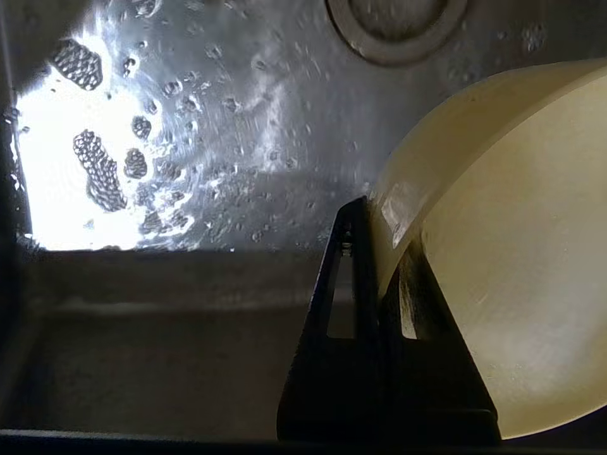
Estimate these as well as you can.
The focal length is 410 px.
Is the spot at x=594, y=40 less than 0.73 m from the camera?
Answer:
yes
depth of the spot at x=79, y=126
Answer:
It's about 0.268 m away.
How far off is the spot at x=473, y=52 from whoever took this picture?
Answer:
About 0.328 m from the camera.
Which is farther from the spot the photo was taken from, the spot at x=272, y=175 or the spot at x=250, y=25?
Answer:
The more distant is the spot at x=272, y=175.
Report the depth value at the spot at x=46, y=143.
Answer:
It's about 0.266 m away.
